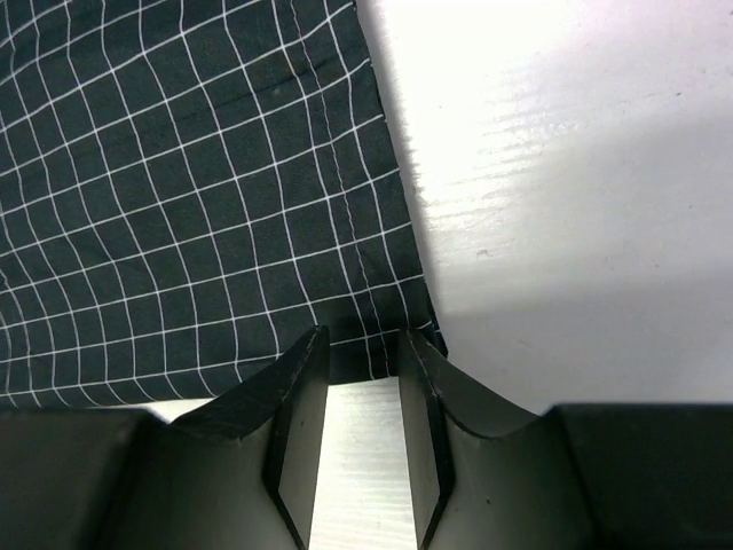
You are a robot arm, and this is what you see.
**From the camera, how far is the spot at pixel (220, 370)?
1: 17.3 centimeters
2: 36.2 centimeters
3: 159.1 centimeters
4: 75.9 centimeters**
1

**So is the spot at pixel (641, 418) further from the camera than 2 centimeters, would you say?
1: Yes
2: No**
1

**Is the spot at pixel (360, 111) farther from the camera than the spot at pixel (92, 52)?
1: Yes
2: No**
2

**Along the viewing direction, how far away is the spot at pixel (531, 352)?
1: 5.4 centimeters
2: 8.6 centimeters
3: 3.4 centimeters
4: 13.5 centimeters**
4

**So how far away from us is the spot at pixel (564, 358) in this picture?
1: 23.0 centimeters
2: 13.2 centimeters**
2

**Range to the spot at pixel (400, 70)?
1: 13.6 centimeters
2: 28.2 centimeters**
1

